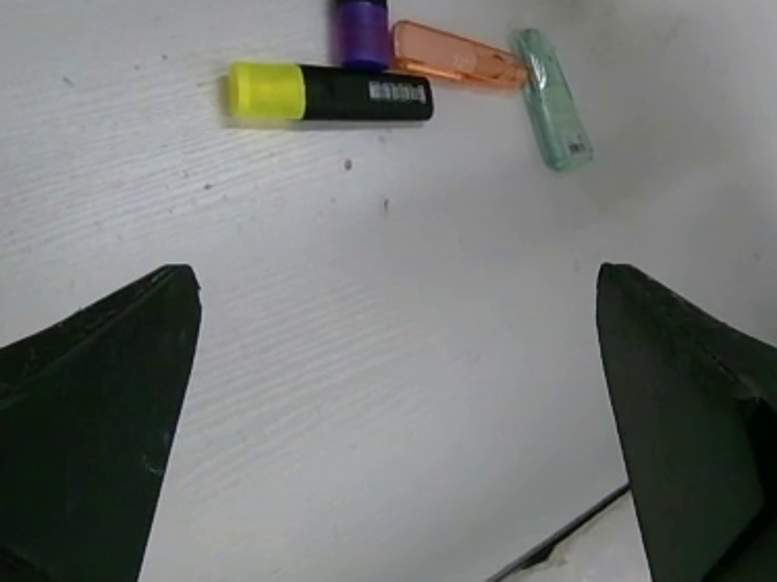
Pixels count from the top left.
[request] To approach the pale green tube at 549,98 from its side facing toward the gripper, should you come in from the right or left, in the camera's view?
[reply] left
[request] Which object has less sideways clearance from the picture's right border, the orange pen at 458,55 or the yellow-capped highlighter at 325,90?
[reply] the orange pen
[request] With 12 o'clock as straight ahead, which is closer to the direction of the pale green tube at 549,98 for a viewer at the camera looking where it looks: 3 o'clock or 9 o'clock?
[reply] 3 o'clock
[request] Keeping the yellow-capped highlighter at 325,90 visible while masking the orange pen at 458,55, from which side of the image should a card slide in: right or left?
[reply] right
